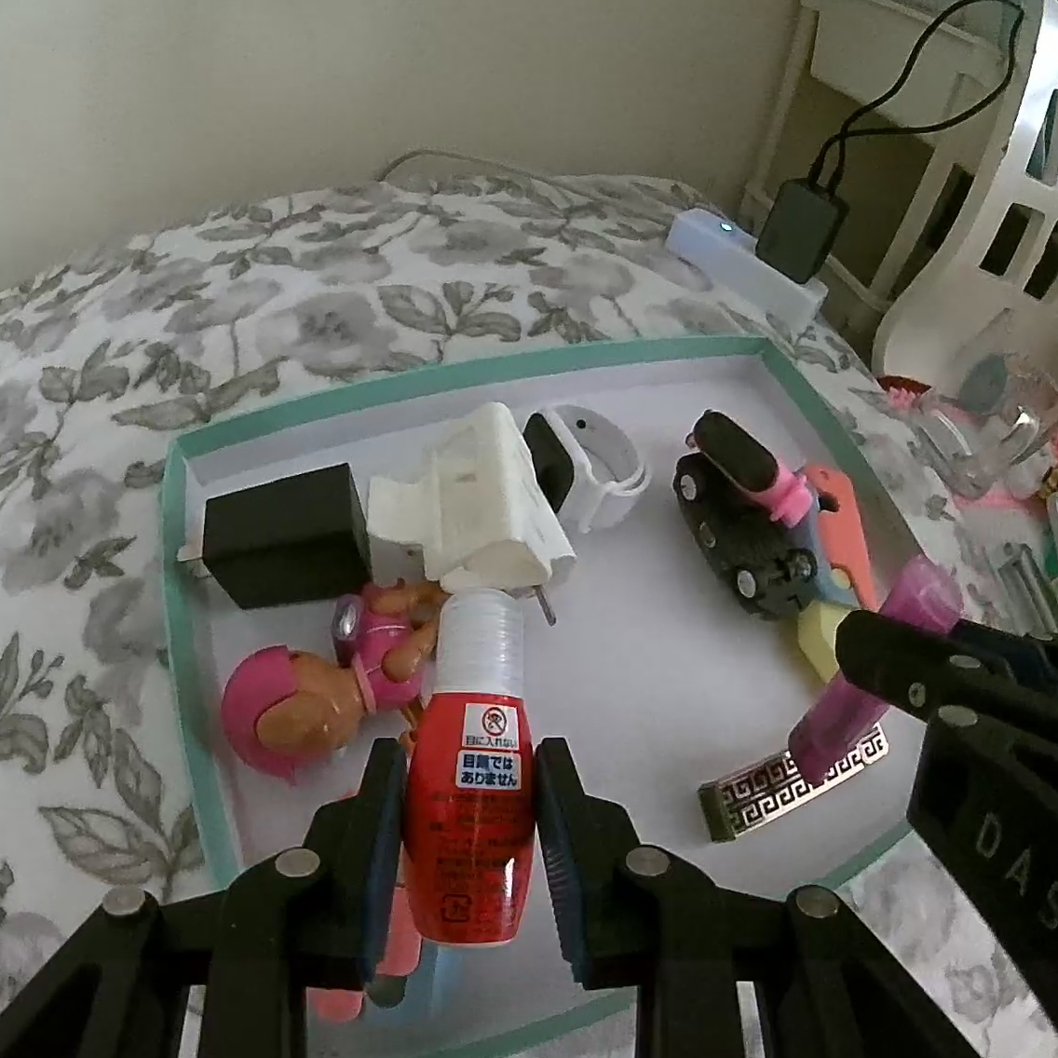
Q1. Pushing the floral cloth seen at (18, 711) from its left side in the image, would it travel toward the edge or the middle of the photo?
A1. The middle

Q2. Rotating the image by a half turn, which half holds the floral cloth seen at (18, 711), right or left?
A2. Right

